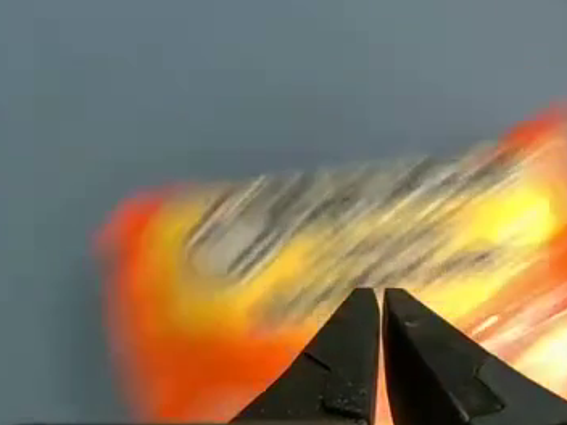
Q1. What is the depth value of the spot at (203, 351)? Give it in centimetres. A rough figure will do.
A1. Maybe 13 cm.

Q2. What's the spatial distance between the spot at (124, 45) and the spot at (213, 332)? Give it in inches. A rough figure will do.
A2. ~4 in

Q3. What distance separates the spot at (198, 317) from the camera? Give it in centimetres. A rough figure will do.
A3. The camera is 13 cm from the spot at (198, 317).

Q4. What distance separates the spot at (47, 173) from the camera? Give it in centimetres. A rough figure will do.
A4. Around 17 cm.

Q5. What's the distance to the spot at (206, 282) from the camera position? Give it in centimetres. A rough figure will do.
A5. Around 13 cm.

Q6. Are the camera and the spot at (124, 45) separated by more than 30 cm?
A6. no

